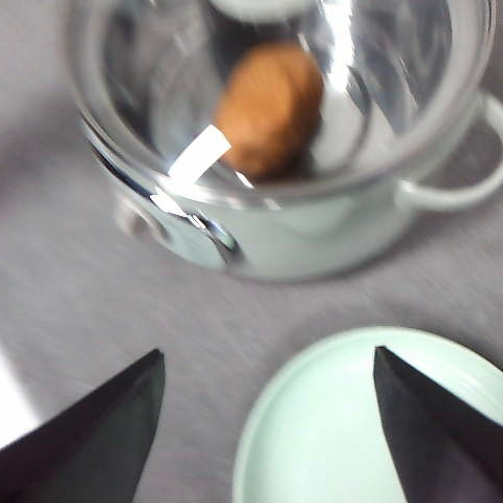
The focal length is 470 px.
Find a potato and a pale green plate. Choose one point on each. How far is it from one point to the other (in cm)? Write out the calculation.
Potato: at (269, 106), depth ~ 28.9 cm
Pale green plate: at (343, 428), depth ~ 31.5 cm
Offset across the image ~ 21.1 cm
Depth offset = 31.5 - 28.9 = 2.6 cm
Total distance = sqrt(offset across the image**2 + depth offset**2) = sqrt(21.1**2 + 2.6**2) = 21.3 cm
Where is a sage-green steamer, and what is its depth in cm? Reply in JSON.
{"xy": [280, 211], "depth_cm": 23.9}
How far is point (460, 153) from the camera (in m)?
0.381
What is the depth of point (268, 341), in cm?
34.4
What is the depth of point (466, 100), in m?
0.243
